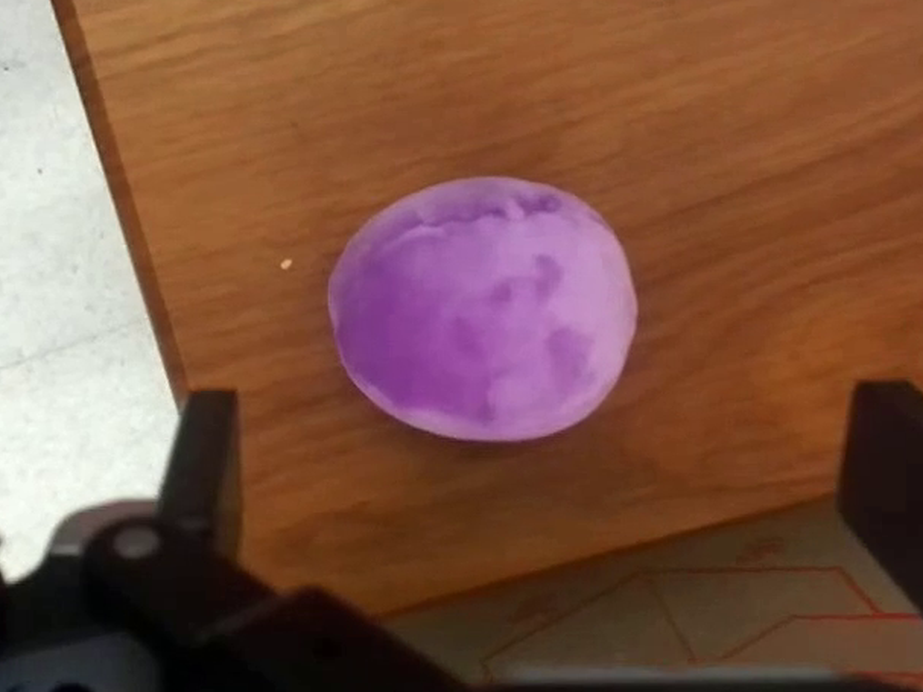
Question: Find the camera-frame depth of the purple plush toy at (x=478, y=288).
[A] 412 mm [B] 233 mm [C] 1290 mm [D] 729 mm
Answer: B

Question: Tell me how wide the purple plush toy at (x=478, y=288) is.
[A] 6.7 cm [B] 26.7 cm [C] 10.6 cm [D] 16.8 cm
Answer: A

